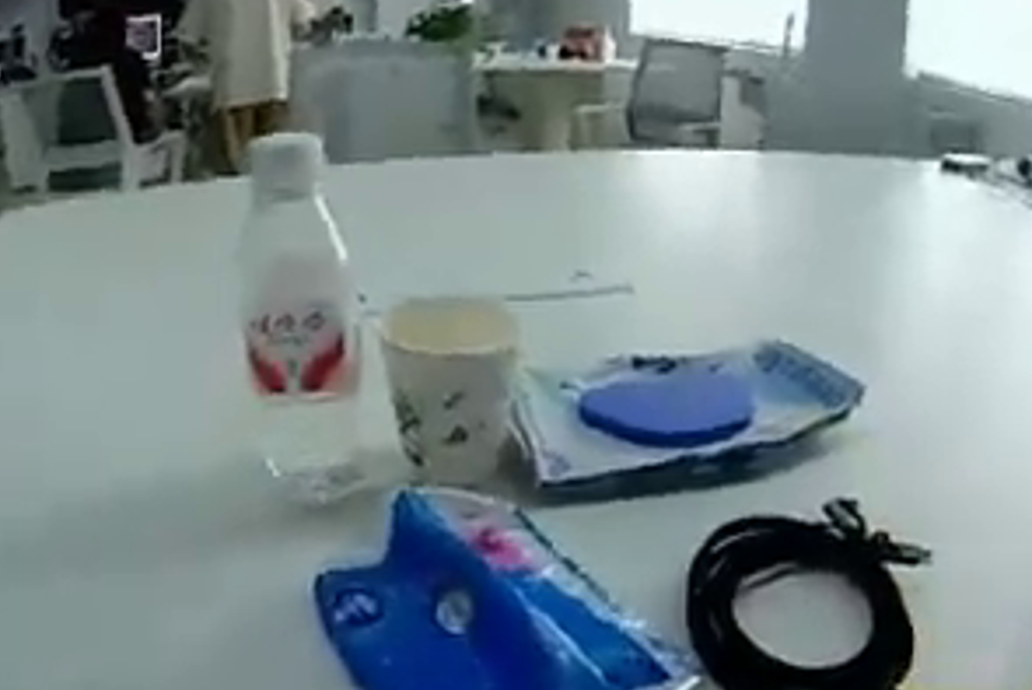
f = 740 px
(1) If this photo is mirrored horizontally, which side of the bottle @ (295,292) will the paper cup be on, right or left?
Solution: left
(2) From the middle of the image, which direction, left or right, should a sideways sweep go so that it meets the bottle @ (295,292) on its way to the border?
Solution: left
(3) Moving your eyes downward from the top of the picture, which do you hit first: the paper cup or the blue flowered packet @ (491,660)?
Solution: the paper cup
